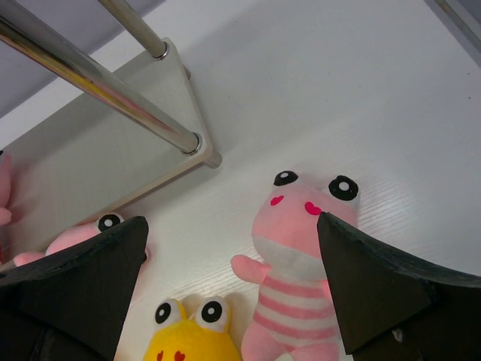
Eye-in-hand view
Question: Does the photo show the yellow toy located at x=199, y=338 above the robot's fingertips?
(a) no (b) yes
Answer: (a) no

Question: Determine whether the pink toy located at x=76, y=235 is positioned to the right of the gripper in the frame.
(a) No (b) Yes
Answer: (a) No

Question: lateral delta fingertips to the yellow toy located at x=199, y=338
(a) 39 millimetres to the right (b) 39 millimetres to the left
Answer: (b) 39 millimetres to the left

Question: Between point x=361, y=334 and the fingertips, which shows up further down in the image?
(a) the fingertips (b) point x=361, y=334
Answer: (b) point x=361, y=334

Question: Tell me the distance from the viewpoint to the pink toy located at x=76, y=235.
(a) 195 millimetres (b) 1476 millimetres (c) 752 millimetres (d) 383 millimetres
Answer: (d) 383 millimetres

